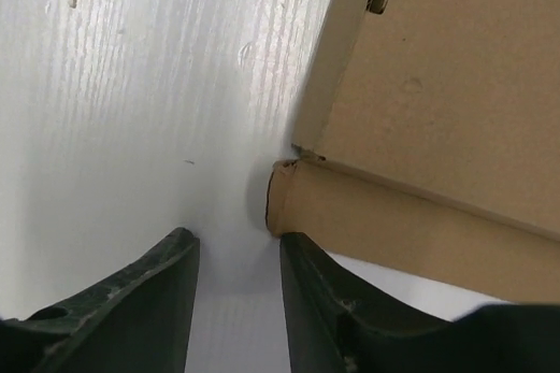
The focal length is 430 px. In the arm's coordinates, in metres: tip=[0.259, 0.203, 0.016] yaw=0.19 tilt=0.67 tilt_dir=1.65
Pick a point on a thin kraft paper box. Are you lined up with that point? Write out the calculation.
Thin kraft paper box: pixel (451, 100)
Going straight down, the gripper lands at: (236, 231)
Offset right in the picture ≈ 0.060 m
Offset up in the picture ≈ 0.048 m
Picture right, in the arm's axes = (cos(yaw), sin(yaw)) = (cos(0.19), sin(0.19)) = (0.982, 0.189)
Picture up, in the arm's axes = (-sin(yaw), cos(yaw)) = (-0.189, 0.982)
Move = offset right · picture right + offset up · picture up = 0.060 · (0.982, 0.189) + 0.048 · (-0.189, 0.982) = (0.050, 0.058) m
New position = tip + move = (0.259, 0.203) + (0.050, 0.058) = (0.309, 0.261) m
Distance to move = √(0.050² + 0.058²) = 0.077 m
Lined up (within 0.02 m)? 0.077 ≥ 0.02, so no
